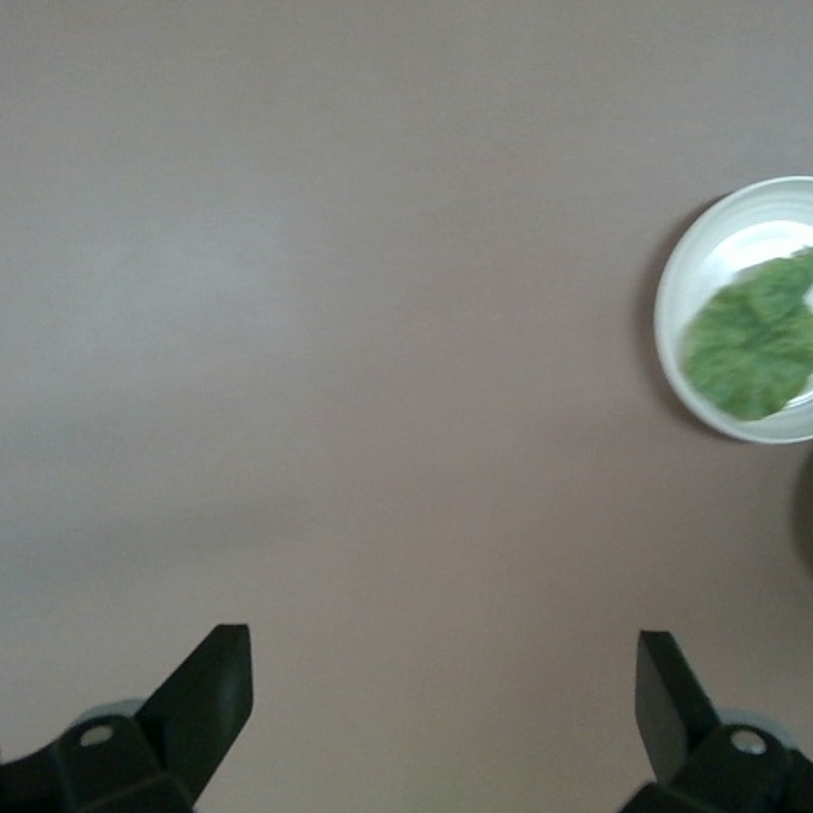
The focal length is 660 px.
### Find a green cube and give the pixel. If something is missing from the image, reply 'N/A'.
N/A

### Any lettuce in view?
yes

